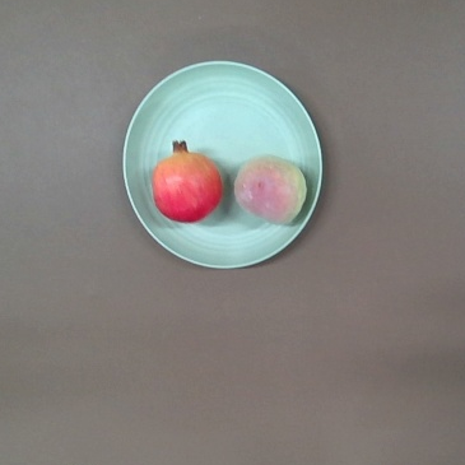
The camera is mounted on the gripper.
The straight-line distance between the mint green plate at <233, 114> and the red pomegranate-like fruit at <186, 181> is 11.0 cm.
The true width of the red pomegranate-like fruit at <186, 181> is 7.6 cm.
Measured across, the mint green plate comes to 22.8 cm.
